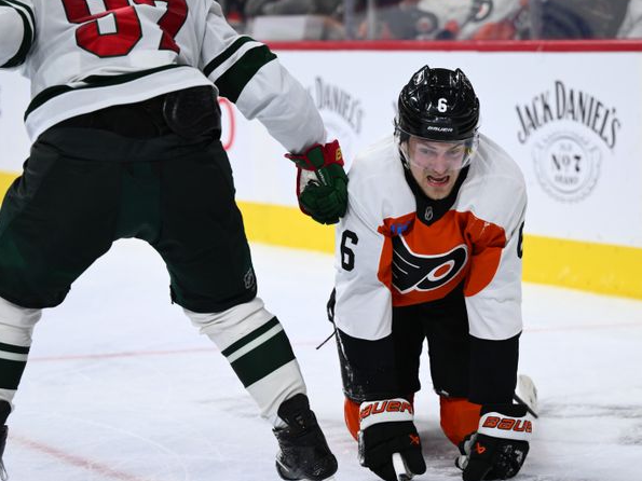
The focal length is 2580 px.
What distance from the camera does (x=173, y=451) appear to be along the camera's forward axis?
229 inches

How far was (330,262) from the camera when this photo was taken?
1170 cm

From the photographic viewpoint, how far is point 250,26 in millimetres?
13803

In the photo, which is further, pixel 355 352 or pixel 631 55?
pixel 631 55

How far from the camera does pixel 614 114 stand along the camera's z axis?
383 inches

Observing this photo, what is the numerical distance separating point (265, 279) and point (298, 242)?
5.91 ft

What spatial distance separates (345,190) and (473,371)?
0.47 metres

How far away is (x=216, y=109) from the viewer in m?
4.77

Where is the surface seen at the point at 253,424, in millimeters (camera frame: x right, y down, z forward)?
(-165, 447, 6274)

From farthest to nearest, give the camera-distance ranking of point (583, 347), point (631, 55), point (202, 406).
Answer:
point (631, 55), point (583, 347), point (202, 406)

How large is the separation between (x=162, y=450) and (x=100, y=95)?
143 centimetres

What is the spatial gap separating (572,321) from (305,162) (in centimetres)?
379

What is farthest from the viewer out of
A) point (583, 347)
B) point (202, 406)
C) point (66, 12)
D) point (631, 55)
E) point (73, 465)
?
point (631, 55)

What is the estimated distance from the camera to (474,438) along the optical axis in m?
5.36

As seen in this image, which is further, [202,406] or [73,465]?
[202,406]

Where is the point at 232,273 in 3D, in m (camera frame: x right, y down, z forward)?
(-0.17, 0.06, 4.87)

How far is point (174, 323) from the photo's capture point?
29.5 feet

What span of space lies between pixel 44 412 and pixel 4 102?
992 cm

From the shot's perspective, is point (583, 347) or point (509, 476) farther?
point (583, 347)

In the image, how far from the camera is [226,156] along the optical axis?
199 inches

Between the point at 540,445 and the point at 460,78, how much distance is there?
1.03 m

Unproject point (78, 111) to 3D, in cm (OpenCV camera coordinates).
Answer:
(-43, -23, 460)

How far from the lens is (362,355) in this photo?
5.41 metres
